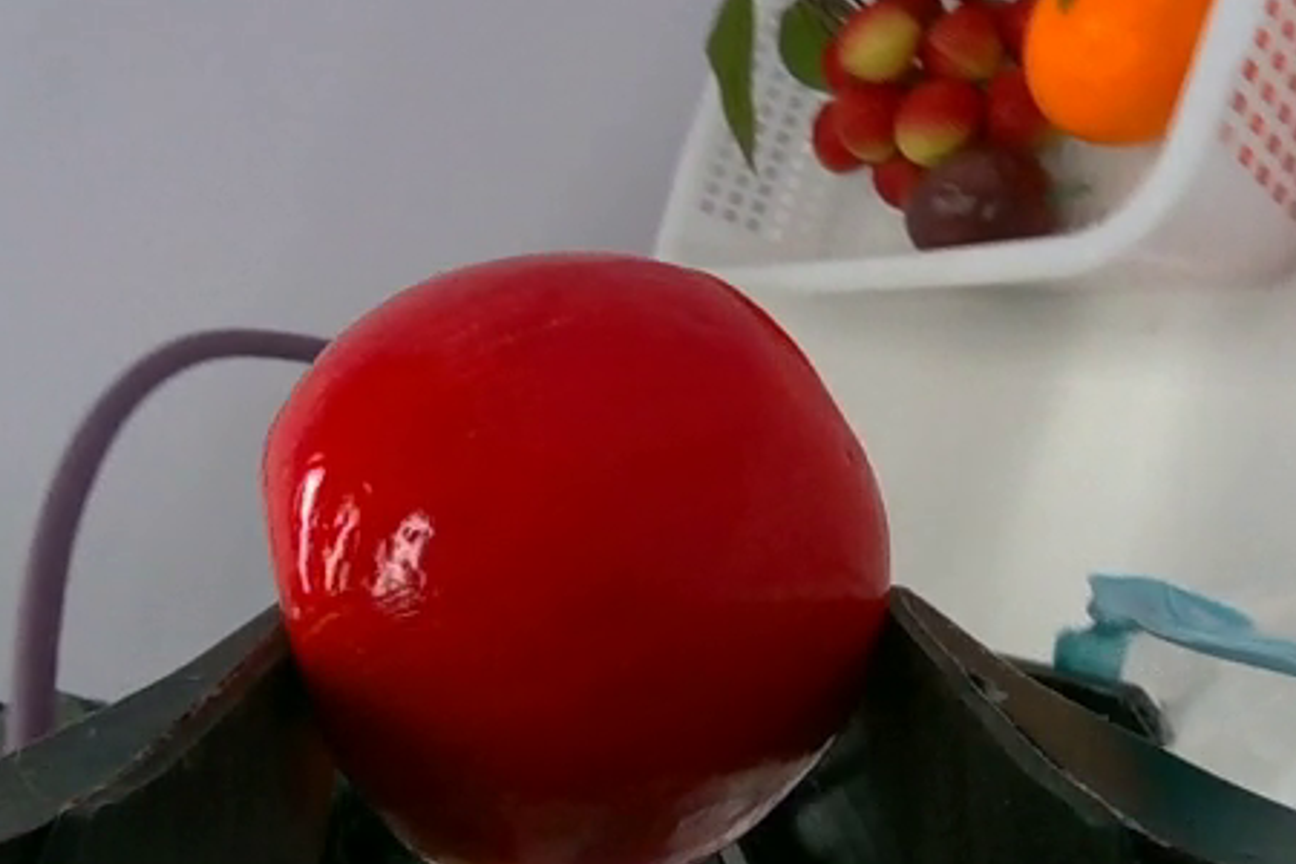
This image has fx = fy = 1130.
Operator: Would turning the camera left reduce the error in centring the white basket seen at (1216, 203)?
Robot: No.
Operator: Which image direction, right or left, takes a centred tool away from the white basket seen at (1216, 203)?
Robot: Left.
